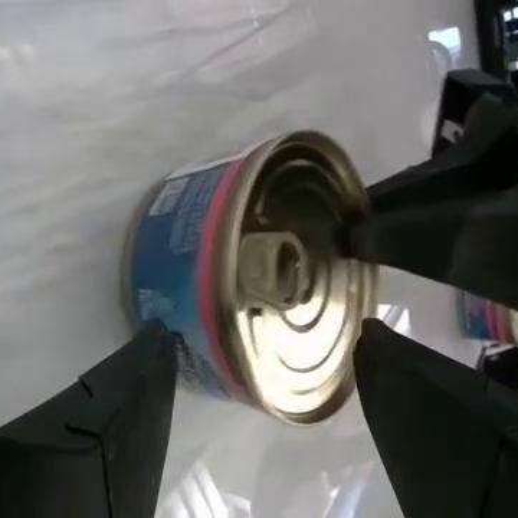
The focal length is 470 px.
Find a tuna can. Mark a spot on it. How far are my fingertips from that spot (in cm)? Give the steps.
Where the fingertips would meet: pixel (264, 345), depth ~ 11.0 cm
Tuna can: pixel (238, 272), depth ~ 11.3 cm
Ahead = object depth - fingertip depth = 11.3 - 11.0 = 0.3 cm
Right of the fingertips ~ -0.6 cm
Down from the fingertips ~ -1.7 cm
Straight-line distance = sqrt(ahead**2 + right**2 + down**2) = sqrt(0.3**2 + (-0.6)**2 + (-1.7)**2) = 1.8 cm
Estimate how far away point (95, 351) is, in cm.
13.1
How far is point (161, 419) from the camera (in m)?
0.09
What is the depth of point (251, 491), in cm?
18.4
